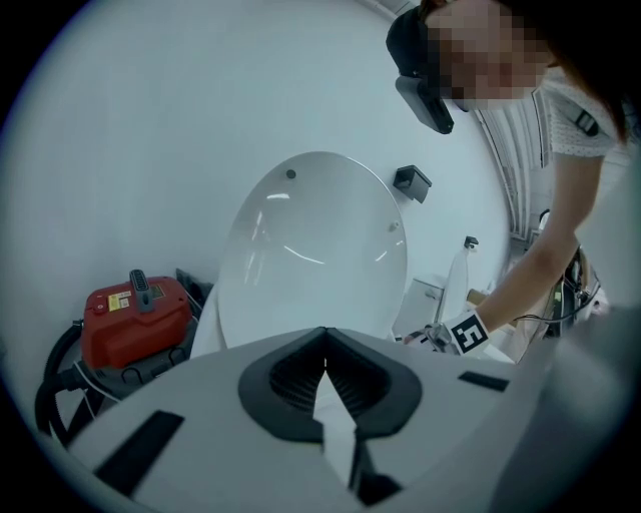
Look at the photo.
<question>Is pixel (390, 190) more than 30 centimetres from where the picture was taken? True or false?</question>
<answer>True.</answer>
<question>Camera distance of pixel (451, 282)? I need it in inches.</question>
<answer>I'd estimate 22.9 inches.</answer>
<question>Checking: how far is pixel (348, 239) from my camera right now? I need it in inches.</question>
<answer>11.4 inches.</answer>
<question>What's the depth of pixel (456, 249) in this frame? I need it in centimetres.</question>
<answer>Approximately 109.5 centimetres.</answer>
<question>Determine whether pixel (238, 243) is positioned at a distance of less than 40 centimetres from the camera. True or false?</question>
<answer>True.</answer>
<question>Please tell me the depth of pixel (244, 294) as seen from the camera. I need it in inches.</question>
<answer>7.7 inches from the camera.</answer>
